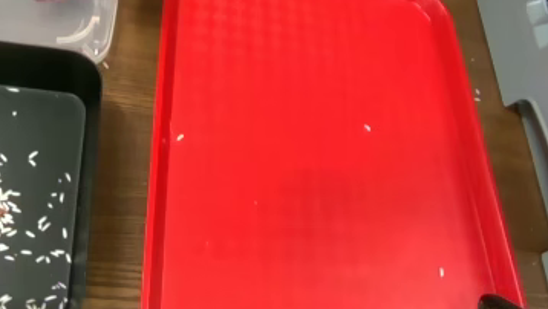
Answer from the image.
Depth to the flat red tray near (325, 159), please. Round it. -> about 41 centimeters
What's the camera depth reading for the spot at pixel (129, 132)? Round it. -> about 36 centimeters
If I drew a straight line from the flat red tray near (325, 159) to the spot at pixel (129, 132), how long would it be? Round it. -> about 16 centimeters
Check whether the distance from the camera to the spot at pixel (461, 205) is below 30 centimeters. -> nope
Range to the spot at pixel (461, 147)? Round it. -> about 47 centimeters
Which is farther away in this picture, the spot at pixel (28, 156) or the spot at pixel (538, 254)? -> the spot at pixel (538, 254)
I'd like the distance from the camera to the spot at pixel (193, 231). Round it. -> about 35 centimeters
